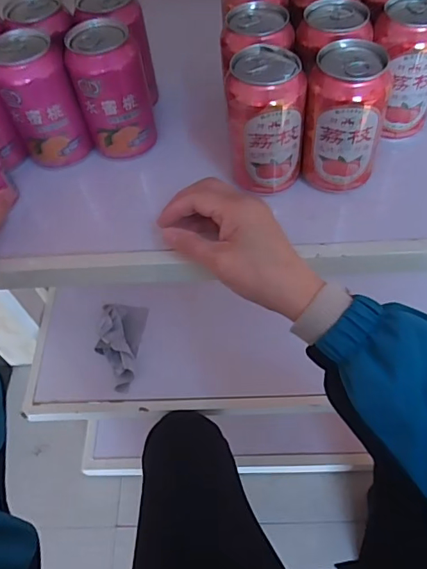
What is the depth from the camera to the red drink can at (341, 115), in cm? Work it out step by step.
Opposite edges: (351, 39), (338, 192)
Real span across the line of sight ≈ 12.9 cm
Span in the image = √((351 - 338)² + (192 - 39)²) = 154 px
Focal length ≈ 490 px
Distance from the camera = focal length · real span / span in the image = 490 · 12.9 / 154 = 41.0 cm
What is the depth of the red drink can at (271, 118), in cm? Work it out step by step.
Opposite edges: (265, 43), (265, 194)
Real span across the line of sight ≈ 12.7 cm
Span in the image = 194 - 43 = 151 px
Distance from the camera = focal length · real span / span in the image = 490 · 12.7 / 151 = 41.2 cm
